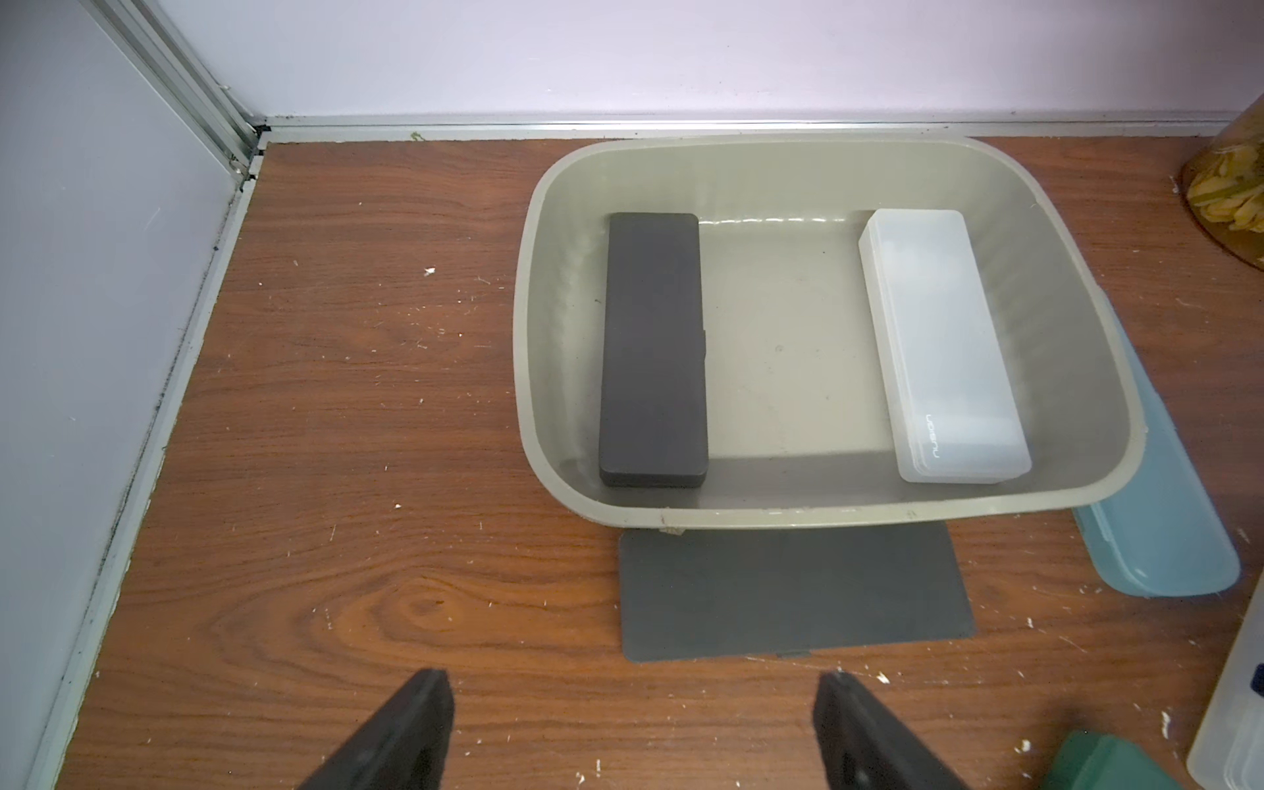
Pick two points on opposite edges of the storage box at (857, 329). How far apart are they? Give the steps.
Physical size ≈ 36.1 cm
Opposite edges: (514, 337), (1110, 324)
Size in pixels = √((1110 − 514)² + (337 − 324)²) = 596 px
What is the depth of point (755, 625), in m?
0.247
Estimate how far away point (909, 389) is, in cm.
28.7
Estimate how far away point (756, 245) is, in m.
0.353
